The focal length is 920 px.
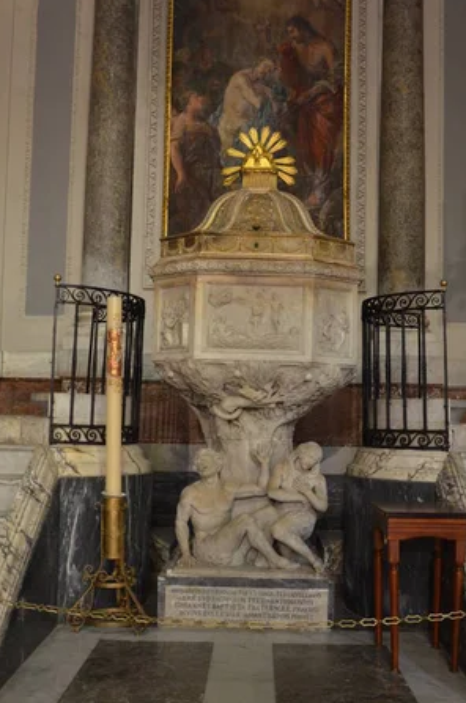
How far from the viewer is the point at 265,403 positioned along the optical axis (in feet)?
18.0

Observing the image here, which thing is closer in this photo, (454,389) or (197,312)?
(197,312)

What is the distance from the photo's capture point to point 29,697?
3916mm

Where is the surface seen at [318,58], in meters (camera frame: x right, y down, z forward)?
(0.81, -2.77, 8.68)

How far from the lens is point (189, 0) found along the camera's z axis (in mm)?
8799

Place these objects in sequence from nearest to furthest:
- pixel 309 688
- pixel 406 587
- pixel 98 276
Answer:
1. pixel 309 688
2. pixel 406 587
3. pixel 98 276

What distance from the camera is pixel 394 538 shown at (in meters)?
4.39

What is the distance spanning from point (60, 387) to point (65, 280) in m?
1.00

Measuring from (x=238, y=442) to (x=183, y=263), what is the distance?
1.14 metres

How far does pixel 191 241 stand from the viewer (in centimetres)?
551

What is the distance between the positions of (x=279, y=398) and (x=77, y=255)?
12.2ft

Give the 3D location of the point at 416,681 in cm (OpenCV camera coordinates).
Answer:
(84, 151, 419)

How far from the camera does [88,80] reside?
869 cm

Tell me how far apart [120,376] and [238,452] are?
1.01 meters

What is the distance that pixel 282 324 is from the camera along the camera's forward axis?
212 inches

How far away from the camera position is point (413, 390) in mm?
7345

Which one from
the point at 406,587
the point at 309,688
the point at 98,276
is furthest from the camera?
the point at 98,276

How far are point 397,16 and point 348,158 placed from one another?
1339 mm

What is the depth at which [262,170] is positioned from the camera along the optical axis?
593cm

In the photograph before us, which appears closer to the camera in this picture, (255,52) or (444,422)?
(444,422)

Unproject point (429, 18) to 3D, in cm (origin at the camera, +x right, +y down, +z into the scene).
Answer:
(185, -315, 864)

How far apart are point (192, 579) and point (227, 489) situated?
1.86 ft
